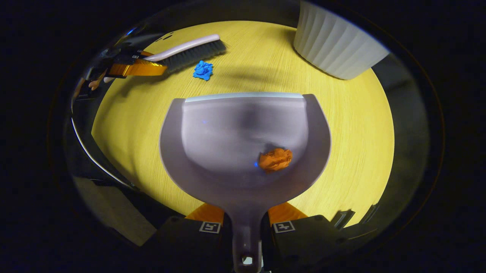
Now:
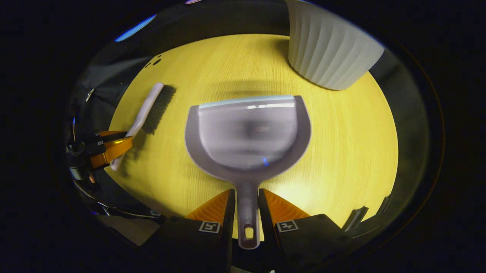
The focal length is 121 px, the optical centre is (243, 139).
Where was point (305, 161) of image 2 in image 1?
hidden
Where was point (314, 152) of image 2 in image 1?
hidden
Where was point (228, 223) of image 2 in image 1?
on the gripper
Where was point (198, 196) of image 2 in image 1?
hidden
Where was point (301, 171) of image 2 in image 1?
hidden
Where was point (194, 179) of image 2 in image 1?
hidden
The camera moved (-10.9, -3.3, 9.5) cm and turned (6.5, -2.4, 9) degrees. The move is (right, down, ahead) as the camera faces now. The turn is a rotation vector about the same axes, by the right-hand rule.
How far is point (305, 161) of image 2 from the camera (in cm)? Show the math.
Same point in image 1: hidden, so can't triangulate
Depth by eye ≈ 18.5 cm
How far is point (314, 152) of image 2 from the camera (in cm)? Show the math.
Same point in image 1: hidden, so can't triangulate
Depth by eye ≈ 18.6 cm
